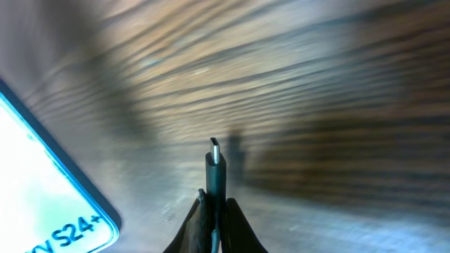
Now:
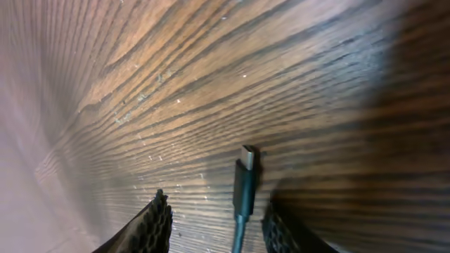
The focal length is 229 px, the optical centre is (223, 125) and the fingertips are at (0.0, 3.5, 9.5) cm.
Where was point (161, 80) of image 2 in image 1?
[178, 45]
